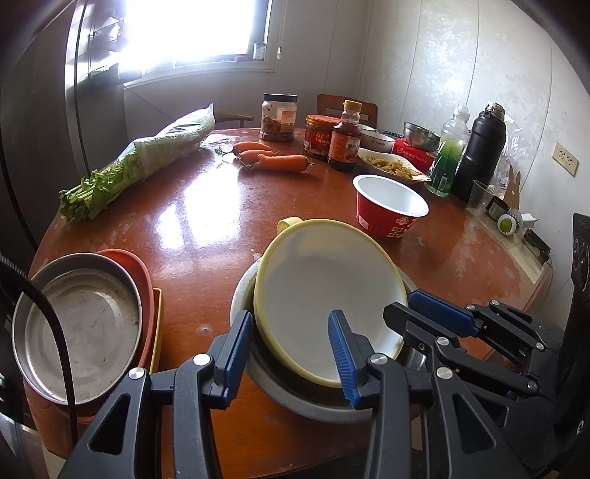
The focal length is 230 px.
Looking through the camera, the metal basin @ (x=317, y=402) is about 10.3 centimetres away.
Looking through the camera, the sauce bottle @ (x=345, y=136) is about 39.4 centimetres away.
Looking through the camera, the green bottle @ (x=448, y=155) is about 37.7 centimetres away.
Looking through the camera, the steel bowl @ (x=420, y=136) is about 45.9 centimetres away.
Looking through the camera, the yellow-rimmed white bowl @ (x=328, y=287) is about 16.7 centimetres away.
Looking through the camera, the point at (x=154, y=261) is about 21.3 centimetres away.
